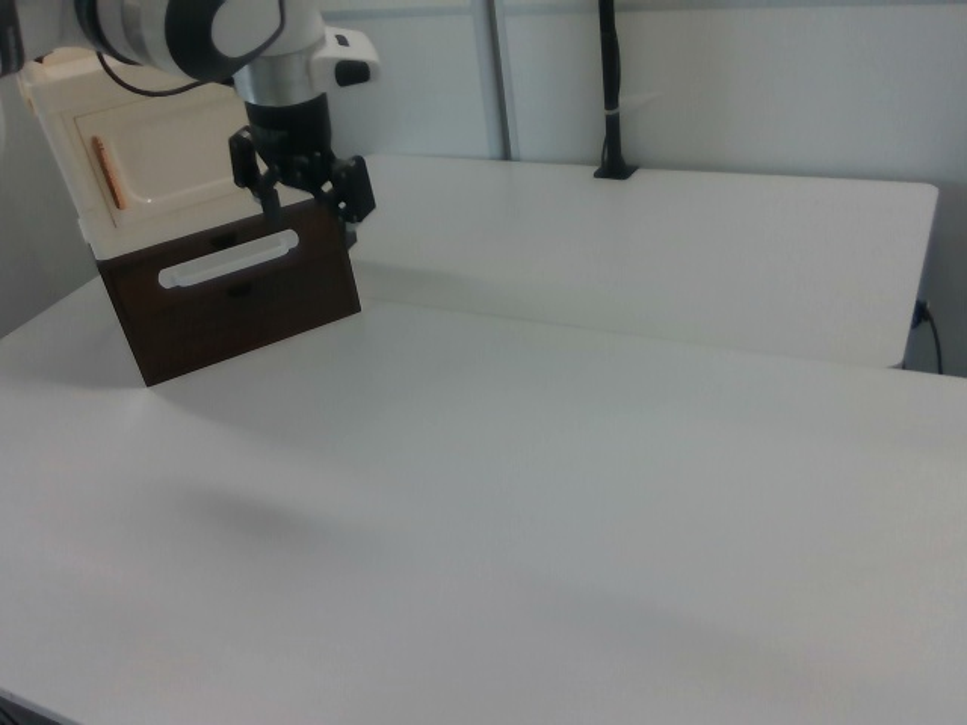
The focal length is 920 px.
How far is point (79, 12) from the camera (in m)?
0.707
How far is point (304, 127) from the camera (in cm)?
83.4
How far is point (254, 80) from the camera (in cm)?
79.2
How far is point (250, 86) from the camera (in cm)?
79.8
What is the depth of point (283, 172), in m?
0.899
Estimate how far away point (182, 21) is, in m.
0.669
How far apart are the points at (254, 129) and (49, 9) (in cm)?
19.8
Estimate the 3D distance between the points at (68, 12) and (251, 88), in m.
0.152
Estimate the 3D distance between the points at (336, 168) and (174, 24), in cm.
22.9
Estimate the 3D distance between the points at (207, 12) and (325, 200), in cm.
24.3
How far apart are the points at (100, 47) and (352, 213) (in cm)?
26.2
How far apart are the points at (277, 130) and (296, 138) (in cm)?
1.9
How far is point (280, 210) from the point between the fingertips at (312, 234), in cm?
4.6
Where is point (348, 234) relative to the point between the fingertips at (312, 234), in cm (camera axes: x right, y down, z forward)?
4.3, 0.5, -3.5
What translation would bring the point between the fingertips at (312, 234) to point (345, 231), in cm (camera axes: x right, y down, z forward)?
4.0, 0.2, -3.8
